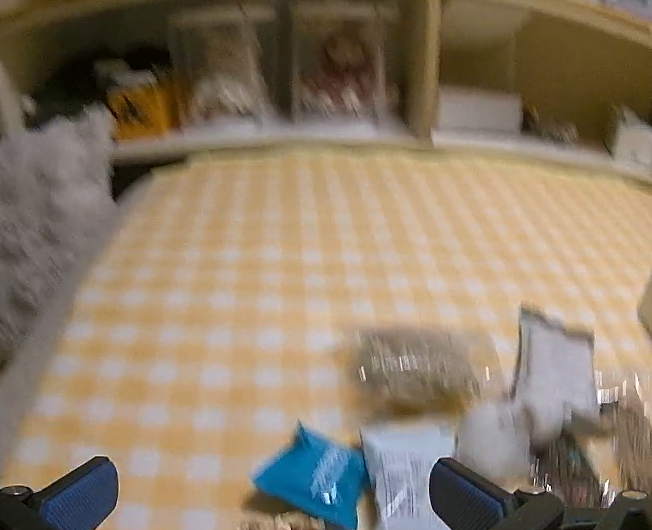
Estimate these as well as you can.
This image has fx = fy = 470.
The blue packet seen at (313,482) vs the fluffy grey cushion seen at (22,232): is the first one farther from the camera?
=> no
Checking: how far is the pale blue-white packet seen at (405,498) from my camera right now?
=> 9 in
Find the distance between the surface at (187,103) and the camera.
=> 29 in
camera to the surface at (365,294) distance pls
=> 17 in
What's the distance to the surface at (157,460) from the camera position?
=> 10 in
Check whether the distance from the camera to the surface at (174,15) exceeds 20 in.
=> yes
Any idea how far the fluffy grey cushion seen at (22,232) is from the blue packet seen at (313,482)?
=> 23 in
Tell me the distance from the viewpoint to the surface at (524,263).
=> 19 in
